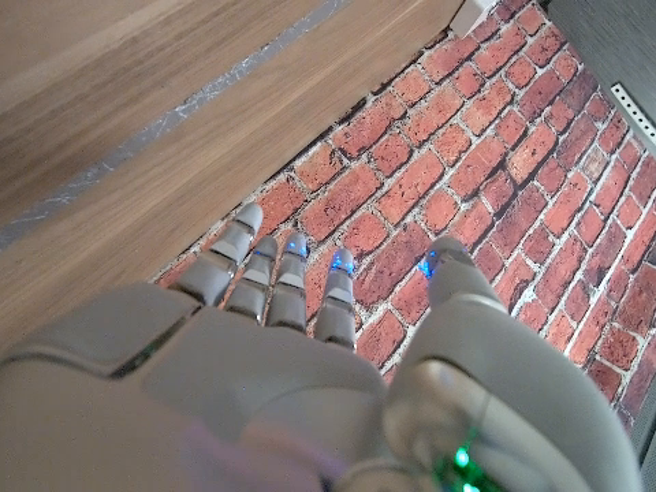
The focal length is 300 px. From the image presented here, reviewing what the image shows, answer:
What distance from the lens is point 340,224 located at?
0.538 metres

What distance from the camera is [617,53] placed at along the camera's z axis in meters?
1.545

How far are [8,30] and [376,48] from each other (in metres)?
0.450

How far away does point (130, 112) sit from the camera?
0.201m

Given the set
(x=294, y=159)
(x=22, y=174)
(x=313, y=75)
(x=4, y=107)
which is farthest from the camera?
(x=294, y=159)

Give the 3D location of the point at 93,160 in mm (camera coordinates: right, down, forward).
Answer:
(-161, -54, 205)

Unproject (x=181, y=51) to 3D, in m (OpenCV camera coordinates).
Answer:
(-0.096, -0.117, 0.198)

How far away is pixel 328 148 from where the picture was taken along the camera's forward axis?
0.571 meters

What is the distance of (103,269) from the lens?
12.45 inches

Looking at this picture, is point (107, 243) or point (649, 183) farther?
point (649, 183)

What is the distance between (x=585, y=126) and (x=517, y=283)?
460 mm

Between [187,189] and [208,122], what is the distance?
89mm

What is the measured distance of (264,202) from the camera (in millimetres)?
512

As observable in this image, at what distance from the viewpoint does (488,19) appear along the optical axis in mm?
778

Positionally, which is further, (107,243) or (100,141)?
(107,243)

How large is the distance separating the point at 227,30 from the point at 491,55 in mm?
752

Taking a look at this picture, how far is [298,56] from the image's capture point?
1.035 ft

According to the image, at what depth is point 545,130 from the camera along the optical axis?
734 mm

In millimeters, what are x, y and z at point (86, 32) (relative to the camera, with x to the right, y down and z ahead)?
(-118, -96, 147)

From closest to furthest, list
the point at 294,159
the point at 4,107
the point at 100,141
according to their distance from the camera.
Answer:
the point at 4,107 < the point at 100,141 < the point at 294,159

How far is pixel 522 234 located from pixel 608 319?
0.898 ft

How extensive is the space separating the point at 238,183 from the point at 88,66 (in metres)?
0.278

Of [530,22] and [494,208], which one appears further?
[530,22]
